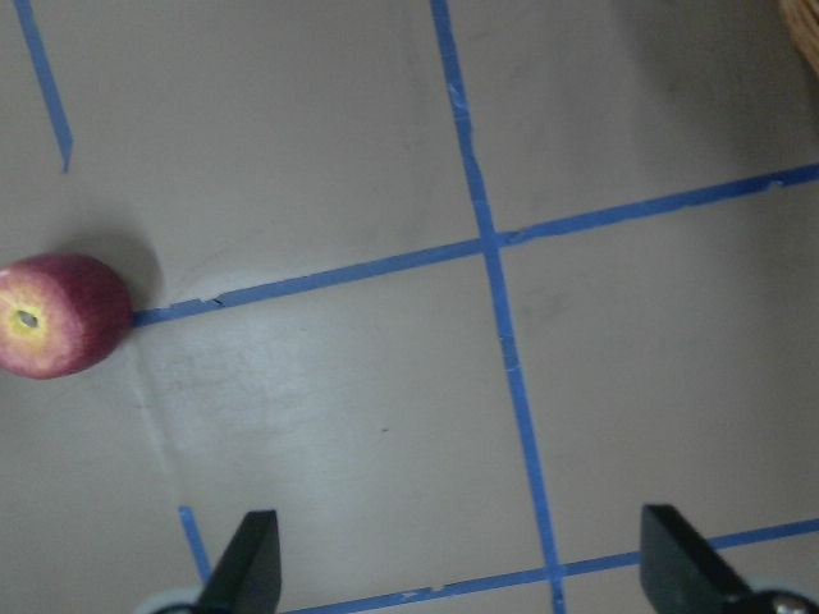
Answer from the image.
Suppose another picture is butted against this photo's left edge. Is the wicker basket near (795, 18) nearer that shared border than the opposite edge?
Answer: no
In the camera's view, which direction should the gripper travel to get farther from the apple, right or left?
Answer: right
